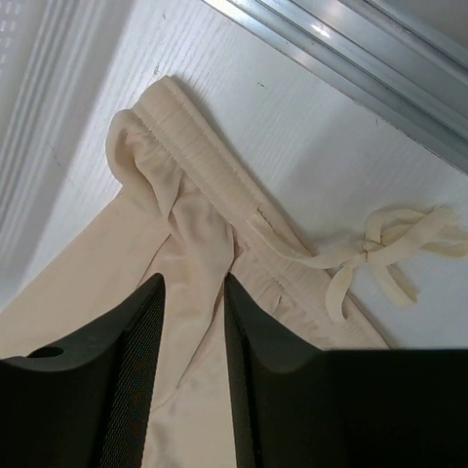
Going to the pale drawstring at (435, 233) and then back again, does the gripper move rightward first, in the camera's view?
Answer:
yes
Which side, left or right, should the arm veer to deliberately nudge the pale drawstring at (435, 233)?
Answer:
right
